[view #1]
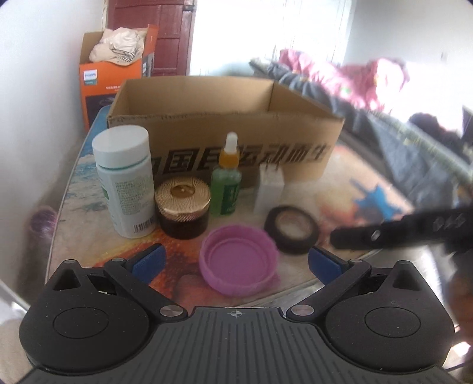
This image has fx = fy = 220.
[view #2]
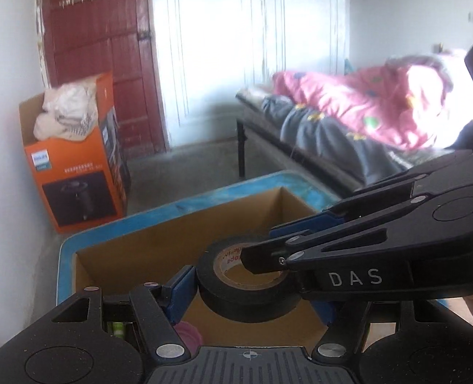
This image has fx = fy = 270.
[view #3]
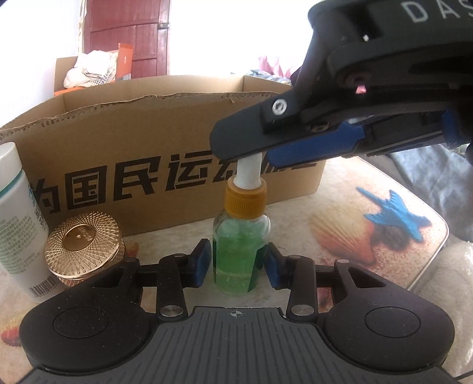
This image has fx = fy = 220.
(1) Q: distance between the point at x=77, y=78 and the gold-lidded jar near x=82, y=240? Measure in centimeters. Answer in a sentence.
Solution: The distance separating the point at x=77, y=78 and the gold-lidded jar near x=82, y=240 is roughly 127.9 cm.
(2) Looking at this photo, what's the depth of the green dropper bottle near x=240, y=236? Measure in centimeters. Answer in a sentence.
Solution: The green dropper bottle near x=240, y=236 lies at roughly 10.3 cm from the camera.
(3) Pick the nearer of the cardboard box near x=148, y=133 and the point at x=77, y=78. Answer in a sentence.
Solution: When the cardboard box near x=148, y=133 and the point at x=77, y=78 are compared by distance to the camera, the closer is the cardboard box near x=148, y=133.
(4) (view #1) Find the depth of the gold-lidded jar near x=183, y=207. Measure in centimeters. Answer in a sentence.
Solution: The camera is separated from the gold-lidded jar near x=183, y=207 by 19.7 cm.
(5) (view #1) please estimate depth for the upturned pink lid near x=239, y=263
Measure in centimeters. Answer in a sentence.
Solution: Seen from the camera, the upturned pink lid near x=239, y=263 lies at a depth of 19.8 cm.
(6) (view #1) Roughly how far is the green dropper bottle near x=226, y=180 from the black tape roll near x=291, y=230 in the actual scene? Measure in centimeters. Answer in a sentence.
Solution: The segment joining the green dropper bottle near x=226, y=180 and the black tape roll near x=291, y=230 has a length of 9.0 cm.
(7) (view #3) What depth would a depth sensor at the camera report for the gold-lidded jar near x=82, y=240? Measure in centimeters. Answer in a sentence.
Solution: The camera sees the gold-lidded jar near x=82, y=240 at a depth of 10.6 cm.
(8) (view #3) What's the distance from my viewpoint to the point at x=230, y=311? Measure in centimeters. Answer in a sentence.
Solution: The point at x=230, y=311 is at a depth of 6.2 cm.
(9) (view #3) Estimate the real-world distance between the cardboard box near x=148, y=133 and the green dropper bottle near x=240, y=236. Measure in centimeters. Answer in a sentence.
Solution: The cardboard box near x=148, y=133 and the green dropper bottle near x=240, y=236 are 8.6 cm apart.
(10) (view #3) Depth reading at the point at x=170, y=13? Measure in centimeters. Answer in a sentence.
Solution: Judging by eye, the point at x=170, y=13 is 132.7 cm from the camera.
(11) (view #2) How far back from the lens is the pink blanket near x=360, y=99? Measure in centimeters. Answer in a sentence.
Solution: In camera coordinates, the pink blanket near x=360, y=99 has a depth of 81.9 cm.
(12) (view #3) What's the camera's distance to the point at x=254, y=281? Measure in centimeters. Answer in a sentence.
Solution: From where the picture was taken, the point at x=254, y=281 is about 13.0 cm away.
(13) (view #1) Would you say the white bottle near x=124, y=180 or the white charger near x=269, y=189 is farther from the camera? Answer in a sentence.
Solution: Of the white bottle near x=124, y=180 and the white charger near x=269, y=189, the one farther from the camera is the white charger.
